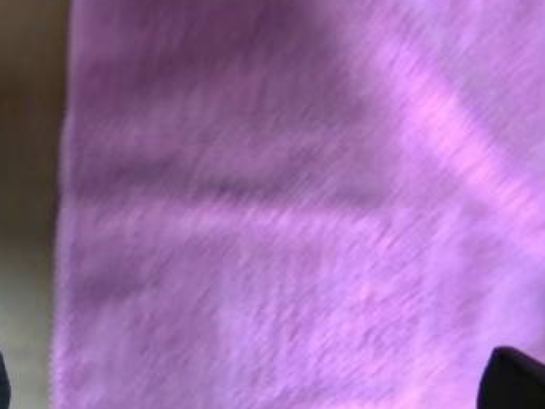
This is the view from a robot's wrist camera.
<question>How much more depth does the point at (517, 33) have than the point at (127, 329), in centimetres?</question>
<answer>6.8 cm</answer>
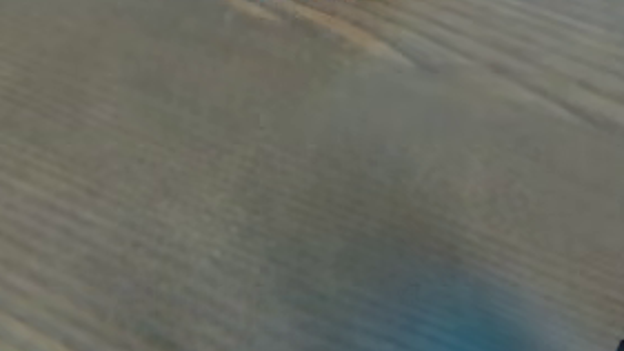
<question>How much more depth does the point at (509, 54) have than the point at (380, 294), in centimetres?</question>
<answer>8.1 cm</answer>
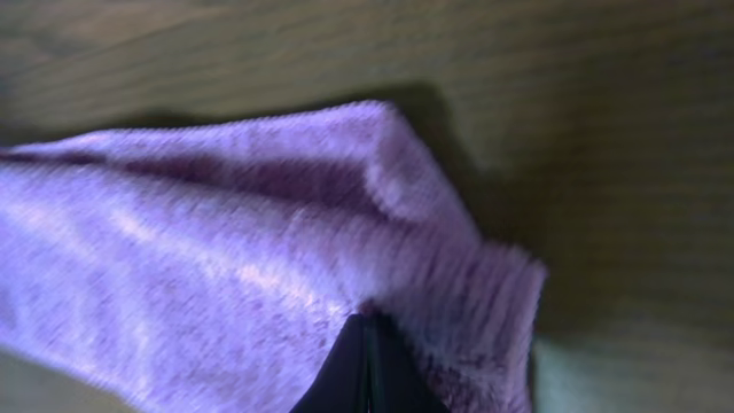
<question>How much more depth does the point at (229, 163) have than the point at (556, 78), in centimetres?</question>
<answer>3.7 cm</answer>
